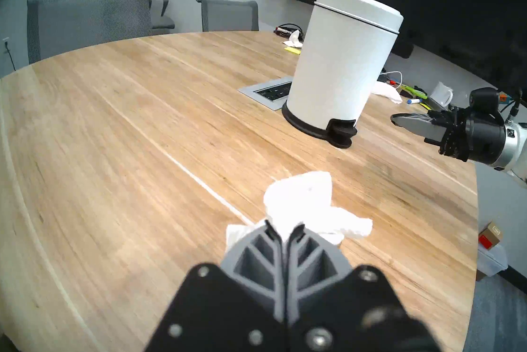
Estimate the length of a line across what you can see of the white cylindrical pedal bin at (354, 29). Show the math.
Actual span ≈ 15.3 cm
Edge pixels: (301, 51), (374, 81)
Span in pixels = √((374 - 301)² + (81 - 51)²) = 79 px
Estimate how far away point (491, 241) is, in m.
1.136
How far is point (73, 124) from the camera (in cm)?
32.5
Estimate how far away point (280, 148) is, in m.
0.424
